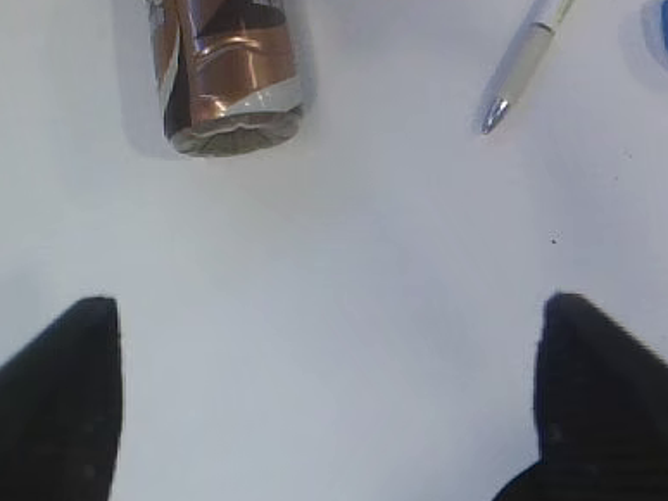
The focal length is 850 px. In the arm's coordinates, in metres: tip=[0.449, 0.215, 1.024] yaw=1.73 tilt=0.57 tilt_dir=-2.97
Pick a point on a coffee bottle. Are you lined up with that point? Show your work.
Coffee bottle: at (223, 56)
Going straight down, the gripper lands at: (323, 325)
Gap right in the picture: about -0.040 m
Gap up in the picture: about 0.103 m
Picture right, in the arm's axes = (cos(yaw), sin(yaw)) = (cos(1.73), sin(1.73)) = (-0.159, 0.987)
Picture up, in the arm's axes = (-sin(yaw), cos(yaw)) = (-0.987, -0.159)
Move = gap right * picture right + gap up * picture up = -0.040 * (-0.159, 0.987) + 0.103 * (-0.987, -0.159) = (-0.095, -0.056) m
Goal = tip + move = (0.449, 0.215) + (-0.095, -0.056) = (0.354, 0.159) m
Length of the move = sqrt((-0.095)^2 + (-0.056)^2) = 0.110 m
Lined up (within 0.02 m)? 0.110 >= 0.02, so no
